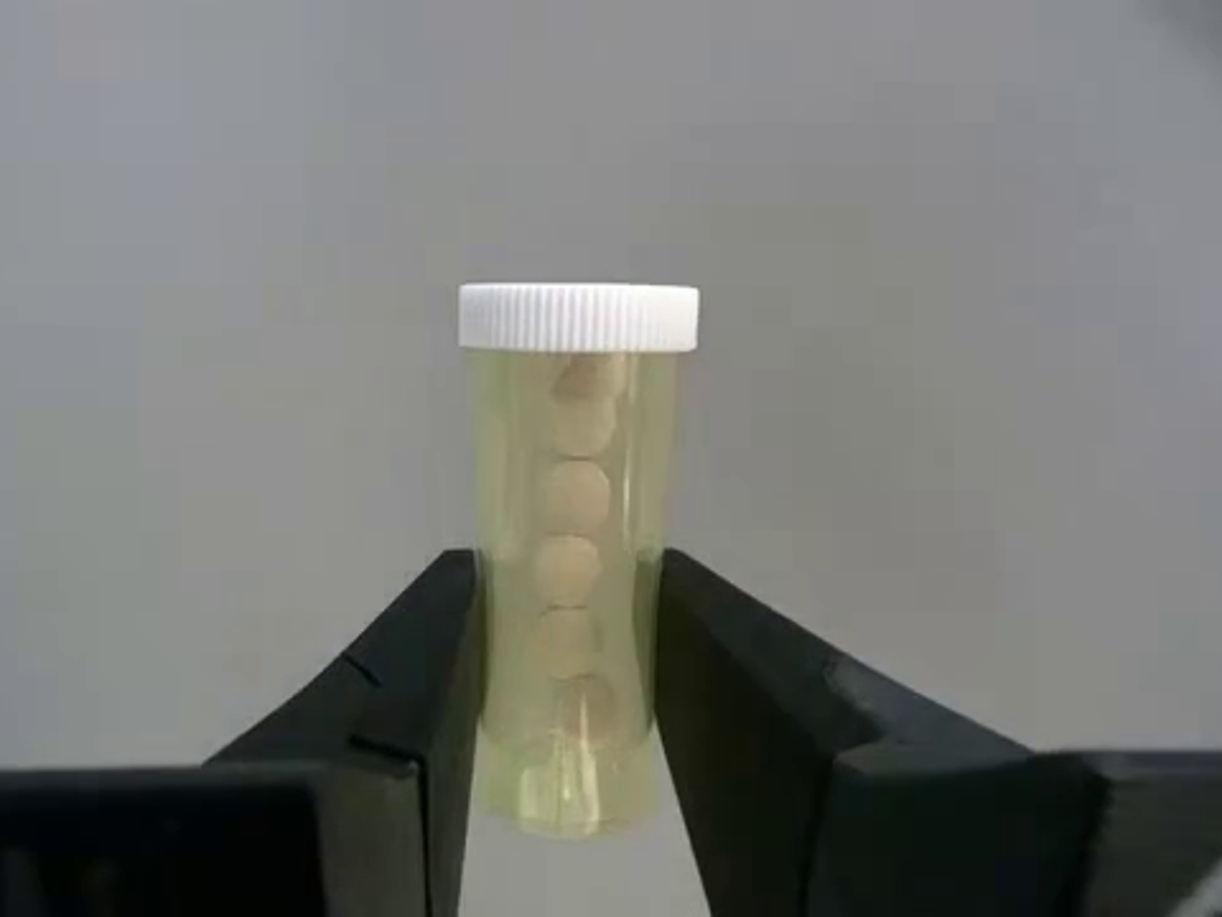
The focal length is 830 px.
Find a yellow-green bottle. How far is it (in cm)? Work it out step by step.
Location: (576, 345)
Endpoints: (579, 284), (579, 836)
Size in pixels = 836 − 284 = 552 px
Physical size ≈ 6.1 cm
Distance = focal length × physical size ÷ size in pixels = 830 × 6.1 ÷ 552 = 9.2 cm
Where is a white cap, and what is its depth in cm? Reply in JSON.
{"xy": [520, 317], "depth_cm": 8.6}
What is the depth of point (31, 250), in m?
0.23
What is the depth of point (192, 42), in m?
0.21
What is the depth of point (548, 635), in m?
0.09
